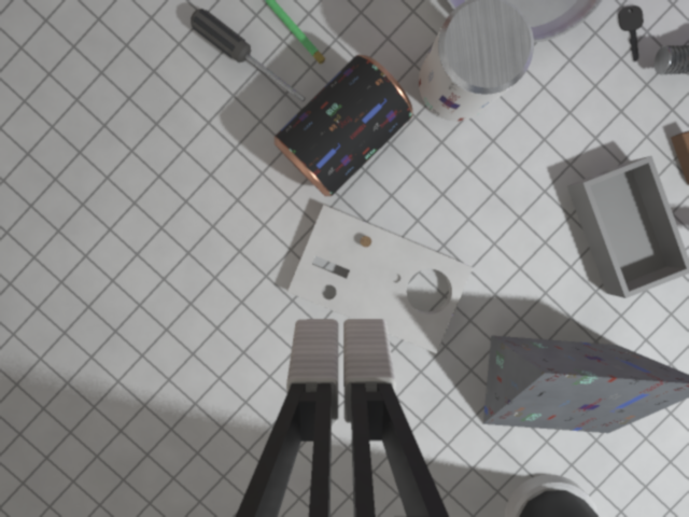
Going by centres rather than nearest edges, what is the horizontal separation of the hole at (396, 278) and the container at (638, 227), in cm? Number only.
23
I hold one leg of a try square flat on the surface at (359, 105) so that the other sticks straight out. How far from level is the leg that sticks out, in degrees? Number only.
89
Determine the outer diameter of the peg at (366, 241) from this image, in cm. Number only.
1
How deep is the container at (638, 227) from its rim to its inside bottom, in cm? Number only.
3
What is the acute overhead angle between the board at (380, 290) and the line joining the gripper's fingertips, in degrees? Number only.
23
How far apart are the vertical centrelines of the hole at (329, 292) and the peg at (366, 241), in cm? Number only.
6
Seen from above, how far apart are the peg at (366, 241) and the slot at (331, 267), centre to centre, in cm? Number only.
4
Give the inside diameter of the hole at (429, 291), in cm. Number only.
4
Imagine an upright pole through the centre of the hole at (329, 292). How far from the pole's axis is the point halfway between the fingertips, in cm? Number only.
4
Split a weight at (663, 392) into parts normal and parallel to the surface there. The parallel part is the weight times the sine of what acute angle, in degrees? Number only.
57
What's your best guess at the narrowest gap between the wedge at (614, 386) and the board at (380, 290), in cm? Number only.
5
